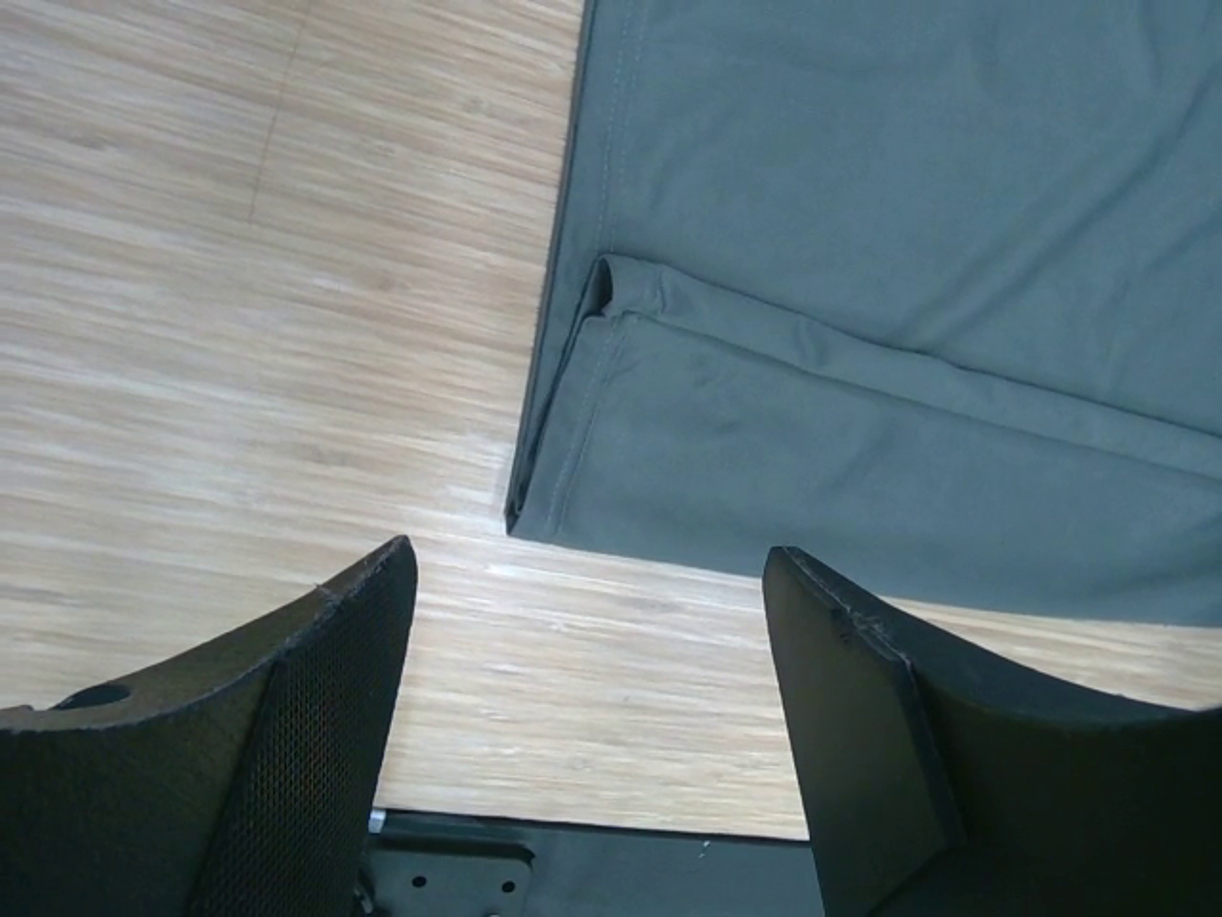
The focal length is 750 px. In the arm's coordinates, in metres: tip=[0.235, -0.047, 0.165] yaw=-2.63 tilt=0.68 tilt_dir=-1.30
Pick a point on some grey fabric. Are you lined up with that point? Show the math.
Grey fabric: pixel (884, 300)
Going straight down, the gripper lands at: (524, 426)
Gap right in the picture ≈ 0.151 m
Gap up in the picture ≈ 0.048 m
Picture right, in the arm's axes = (cos(yaw), sin(yaw)) = (cos(-2.63), sin(-2.63)) = (-0.872, -0.490)
Picture up, in the arm's axes = (-sin(yaw), cos(yaw)) = (0.490, -0.872)
Move = gap right × picture right + gap up × picture up = 0.151 × (-0.872, -0.490) + 0.048 × (0.490, -0.872) = (-0.108, -0.116) m
Goal = tip + move = (0.235, -0.047) + (-0.108, -0.116) = (0.127, -0.163) m
Length of the move = √((-0.108)² + (-0.116)²) = 0.158 m
Lined up (within 0.02 m)? 0.158 ≥ 0.02, so no
